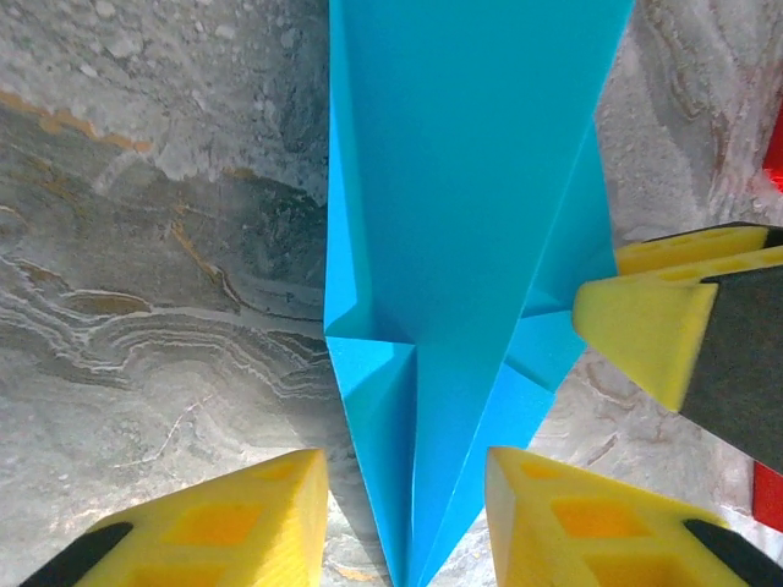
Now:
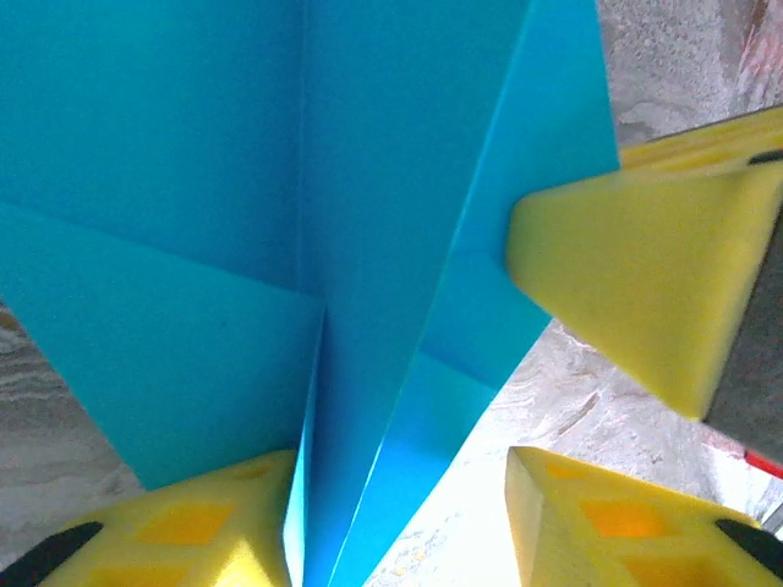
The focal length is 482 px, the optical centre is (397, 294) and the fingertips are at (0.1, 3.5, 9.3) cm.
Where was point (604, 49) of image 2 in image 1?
[610, 196]
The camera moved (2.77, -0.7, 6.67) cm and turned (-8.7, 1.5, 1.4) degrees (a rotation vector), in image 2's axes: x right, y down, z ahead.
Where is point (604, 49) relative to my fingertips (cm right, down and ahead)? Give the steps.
Match in image 1: (610, 196)
Lens distortion: small
Corrected for the turn = (610, 196) rotated by (8.7, -1.5, -1.4) degrees = (601, 113)
Parallax in y = 113 − 49 = 64 px
Pixels from centre = 113 − 294 = -181 px
Depth = (focal length × move down − pixels from centre × move ahead) ÷ parallax = (482 × (-0.7) − (-181) × 6.67) ÷ 64 = (-337.4 − (-1207.27)) ÷ 64 = 869.87 ÷ 64 = 13.6 cm
Right of the camera = (x − centre x) × depth ÷ focal length = (604 − 397) × 13.6 ÷ 482 = 5.8 cm
Down from the camera = (y − centre y) × depth ÷ focal length = (49 − 294) × 13.6 ÷ 482 = -6.9 cm
Offset = (right, down, depth) − fingertips = (5.8, -6.9, 13.6) − (0.1, 3.5, 9.3) = (5.7, -10.4, 4.3) cm
Between the fingers? no
